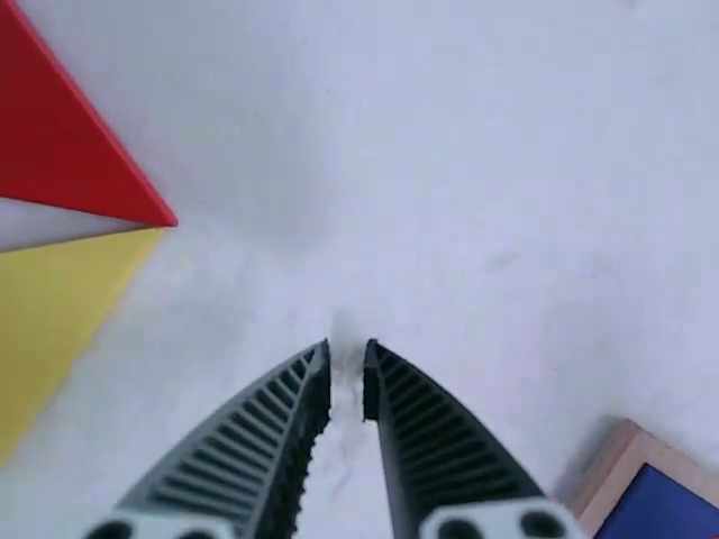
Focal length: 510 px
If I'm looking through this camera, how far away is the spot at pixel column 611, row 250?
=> About 0.165 metres.
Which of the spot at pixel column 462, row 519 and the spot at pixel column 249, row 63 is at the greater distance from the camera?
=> The spot at pixel column 249, row 63.
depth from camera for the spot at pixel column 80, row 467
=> About 0.159 metres.
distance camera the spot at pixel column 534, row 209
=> About 0.160 metres.
